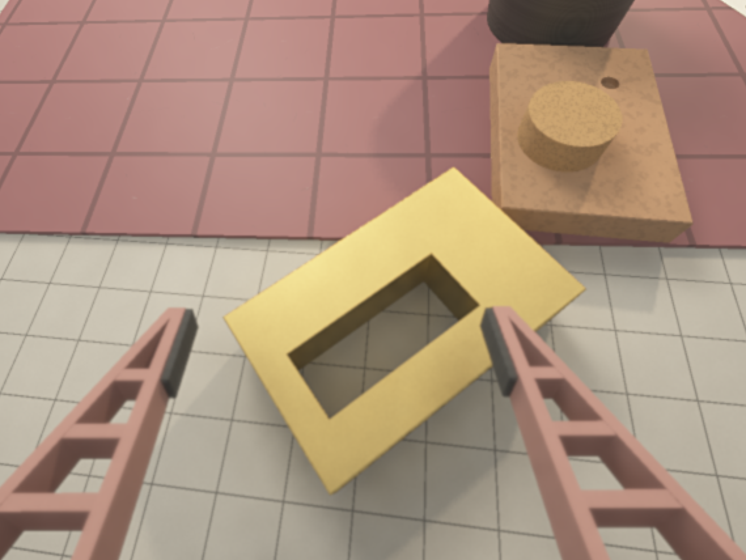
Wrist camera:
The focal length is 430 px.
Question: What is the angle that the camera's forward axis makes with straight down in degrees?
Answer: ~24 degrees.

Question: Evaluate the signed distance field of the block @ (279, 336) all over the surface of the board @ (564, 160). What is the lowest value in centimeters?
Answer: ~0.7 cm.

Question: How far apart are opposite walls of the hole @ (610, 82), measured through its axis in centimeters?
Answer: ~0.8 cm.

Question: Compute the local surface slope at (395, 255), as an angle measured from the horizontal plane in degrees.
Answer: ~0 degrees.

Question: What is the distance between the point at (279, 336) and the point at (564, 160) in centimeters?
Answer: ~12.3 cm.

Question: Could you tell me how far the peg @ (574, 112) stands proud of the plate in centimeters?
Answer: ~1.5 cm.

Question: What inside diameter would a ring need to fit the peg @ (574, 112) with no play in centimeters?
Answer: ~3.3 cm.

